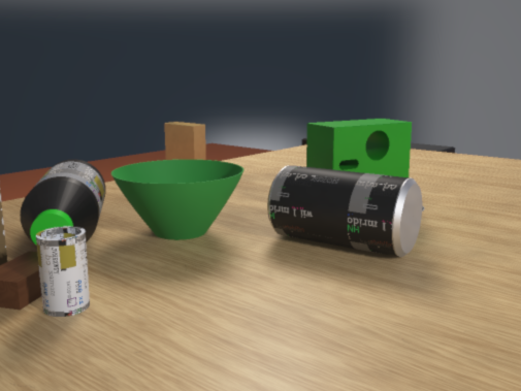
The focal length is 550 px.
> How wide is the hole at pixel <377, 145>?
Approximately 31mm
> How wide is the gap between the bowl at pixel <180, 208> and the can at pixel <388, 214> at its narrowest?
Approximately 29mm
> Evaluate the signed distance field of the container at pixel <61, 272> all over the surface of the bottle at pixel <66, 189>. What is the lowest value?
Approximately 56mm
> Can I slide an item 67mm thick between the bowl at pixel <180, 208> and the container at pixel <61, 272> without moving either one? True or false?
True
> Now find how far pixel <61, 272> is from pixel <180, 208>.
Approximately 147mm
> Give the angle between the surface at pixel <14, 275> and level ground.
Approximately 0 degrees
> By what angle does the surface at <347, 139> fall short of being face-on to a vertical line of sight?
Approximately 90 degrees
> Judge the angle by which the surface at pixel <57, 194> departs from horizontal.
Approximately 32 degrees
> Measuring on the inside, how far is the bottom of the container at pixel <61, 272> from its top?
Approximately 45mm
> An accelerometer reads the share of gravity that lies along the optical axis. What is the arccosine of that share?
Approximately 77 degrees
